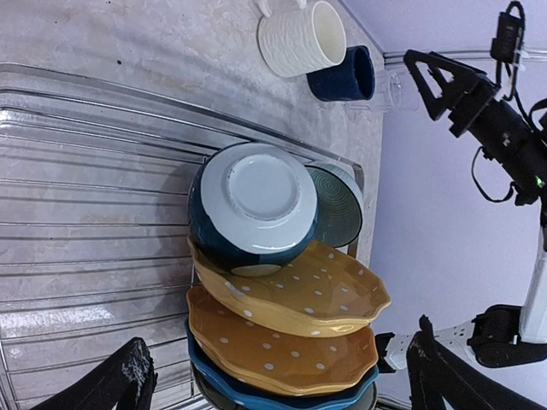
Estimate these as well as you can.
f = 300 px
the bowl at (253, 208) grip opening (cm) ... 10.1
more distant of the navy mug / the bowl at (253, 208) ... navy mug
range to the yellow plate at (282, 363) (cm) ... 23.2
